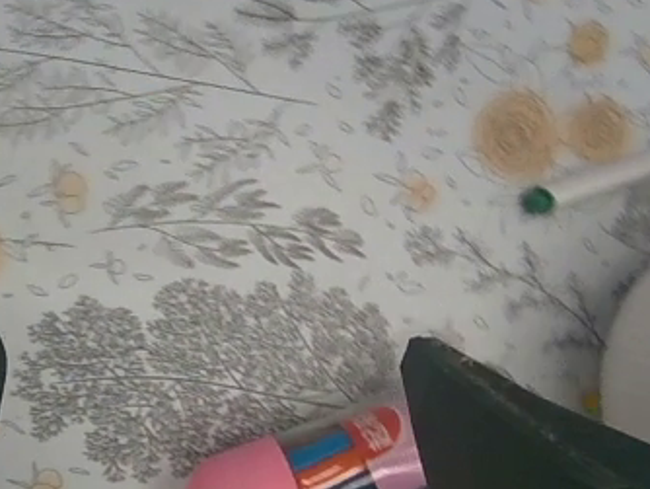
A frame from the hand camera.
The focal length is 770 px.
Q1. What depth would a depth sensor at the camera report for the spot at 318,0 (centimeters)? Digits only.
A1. 31.8

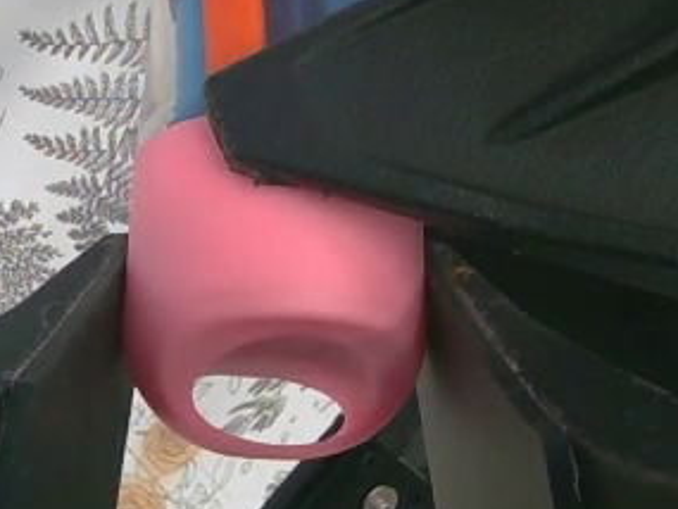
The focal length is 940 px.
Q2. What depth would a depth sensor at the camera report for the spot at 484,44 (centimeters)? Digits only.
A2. 11.2

